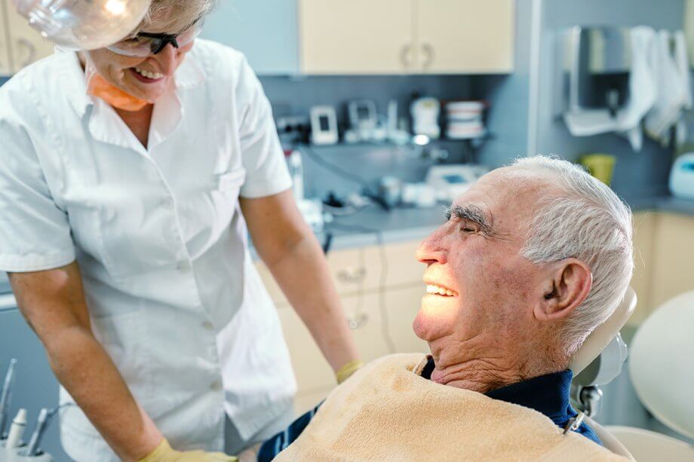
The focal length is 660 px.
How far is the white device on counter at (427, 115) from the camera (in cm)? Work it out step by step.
Opposite edges: (430, 96), (430, 138)
Real span ≈ 21.1 cm
Span in the image = 138 - 96 = 42 px
Depth = focal length × real span / span in the image = 660 × 21.1 / 42 = 331.6 cm
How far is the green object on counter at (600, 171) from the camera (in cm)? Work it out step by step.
Opposite edges: (579, 163), (616, 163)
Real span ≈ 18.5 cm
Span in the image = 616 - 579 = 37 px
Depth = focal length × real span / span in the image = 660 × 18.5 / 37 = 330.0 cm
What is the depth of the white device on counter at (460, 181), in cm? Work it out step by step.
Opposite edges: (427, 172), (487, 172)
Real span ≈ 30.6 cm
Span in the image = 487 - 427 = 60 px
Depth = focal length × real span / span in the image = 660 × 30.6 / 60 = 336.6 cm
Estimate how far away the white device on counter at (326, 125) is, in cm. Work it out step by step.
Opposite edges: (324, 105), (324, 145)
Real span ≈ 18.9 cm
Span in the image = 145 - 105 = 40 px
Depth = focal length × real span / span in the image = 660 × 18.9 / 40 = 311.8 cm
